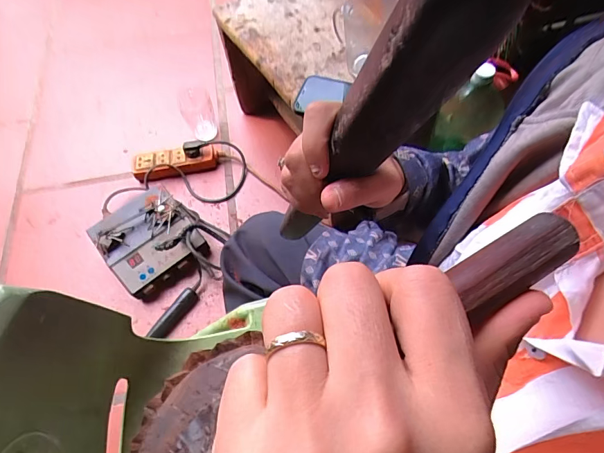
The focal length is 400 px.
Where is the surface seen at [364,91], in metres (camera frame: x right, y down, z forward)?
(0.030, -0.065, 0.193)

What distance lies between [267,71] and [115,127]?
0.495m

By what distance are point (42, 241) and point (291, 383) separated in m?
0.950

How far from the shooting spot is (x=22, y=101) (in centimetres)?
109.3

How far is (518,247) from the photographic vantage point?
5.42 inches

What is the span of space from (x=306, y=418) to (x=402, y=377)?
0.087 feet

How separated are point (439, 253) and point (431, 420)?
0.794 feet

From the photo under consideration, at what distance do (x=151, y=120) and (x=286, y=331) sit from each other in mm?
955

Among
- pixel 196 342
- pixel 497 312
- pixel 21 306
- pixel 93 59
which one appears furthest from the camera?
pixel 93 59

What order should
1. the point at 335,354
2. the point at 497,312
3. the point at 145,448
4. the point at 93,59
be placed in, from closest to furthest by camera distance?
1. the point at 335,354
2. the point at 497,312
3. the point at 145,448
4. the point at 93,59

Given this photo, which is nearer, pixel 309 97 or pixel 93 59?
pixel 309 97

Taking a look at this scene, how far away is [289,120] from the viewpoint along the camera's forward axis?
91.7cm

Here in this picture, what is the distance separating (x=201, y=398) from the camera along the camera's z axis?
0.368m

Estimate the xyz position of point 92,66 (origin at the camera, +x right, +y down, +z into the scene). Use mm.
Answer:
(-538, -411, 1022)

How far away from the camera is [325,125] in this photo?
0.777 ft

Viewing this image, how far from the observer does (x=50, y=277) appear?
2.791 feet

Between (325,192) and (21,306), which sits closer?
(325,192)

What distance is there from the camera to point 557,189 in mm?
227

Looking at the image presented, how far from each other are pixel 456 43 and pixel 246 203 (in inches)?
29.81

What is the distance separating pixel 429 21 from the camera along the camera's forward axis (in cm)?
15.2

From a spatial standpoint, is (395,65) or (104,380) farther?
(104,380)

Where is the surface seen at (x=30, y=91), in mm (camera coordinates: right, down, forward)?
(-742, -370, 1090)

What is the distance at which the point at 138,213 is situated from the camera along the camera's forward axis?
792 millimetres
